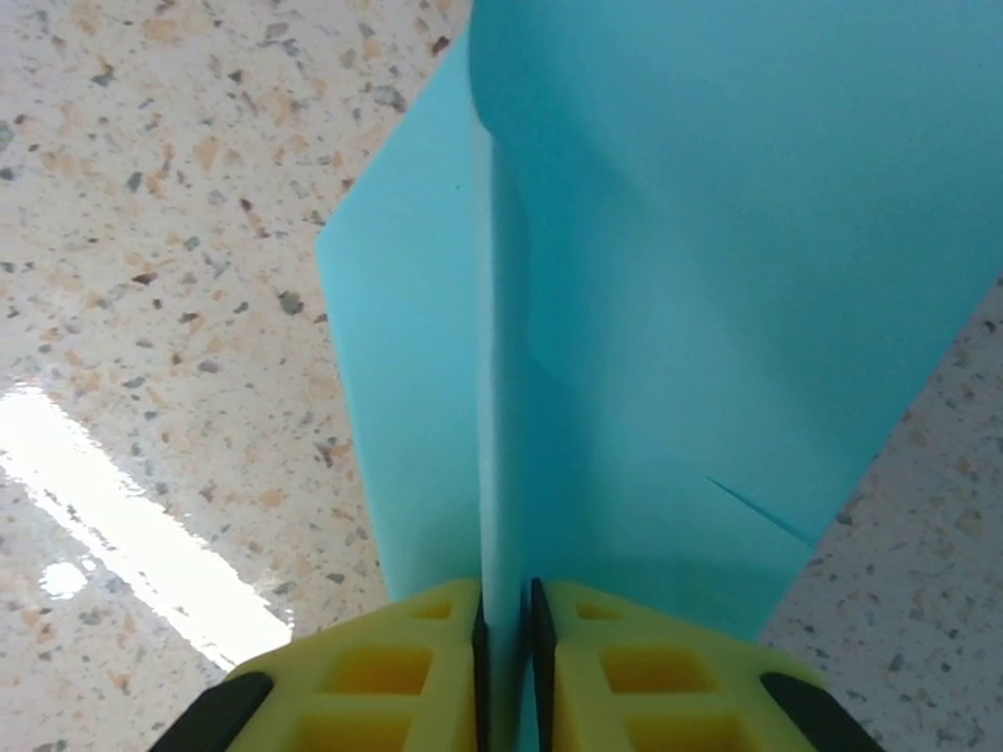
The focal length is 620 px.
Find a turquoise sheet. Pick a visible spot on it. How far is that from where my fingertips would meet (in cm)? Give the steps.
Where the fingertips would meet: at (512, 610), depth ≈ 9.3 cm
Turquoise sheet: at (646, 298), depth ≈ 9.9 cm
Forward = object depth − fingertip depth = 9.9 − 9.3 = 0.6 cm
Right of the fingertips ≈ 2.2 cm
Down from the fingertips ≈ -4.8 cm
Distance = √(forward² + right² + down²) = √(0.6² + 2.2² + (-4.8)²) = 5.3 cm
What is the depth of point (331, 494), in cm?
9.7
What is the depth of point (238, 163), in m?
0.097
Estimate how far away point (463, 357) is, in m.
0.097
